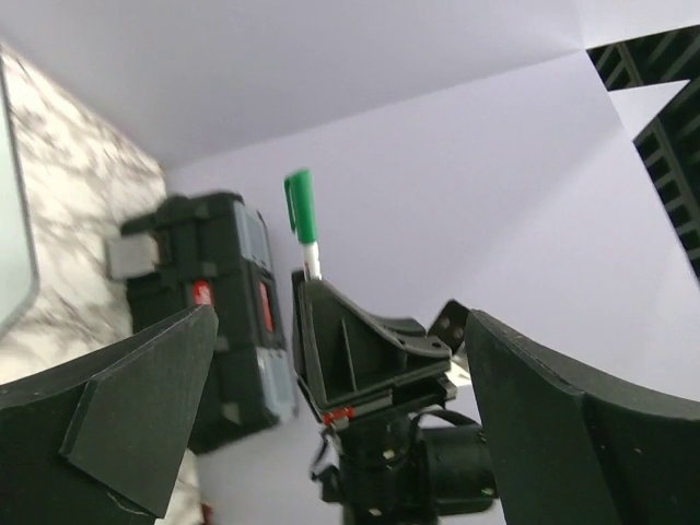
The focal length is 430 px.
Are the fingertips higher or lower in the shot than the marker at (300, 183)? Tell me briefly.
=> In the shot, the fingertips appear lower than the marker at (300, 183).
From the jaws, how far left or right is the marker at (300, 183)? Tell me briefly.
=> Best guess: 2.2 cm left.
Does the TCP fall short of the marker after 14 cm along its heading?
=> Nope
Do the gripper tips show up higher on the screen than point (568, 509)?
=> Yep.
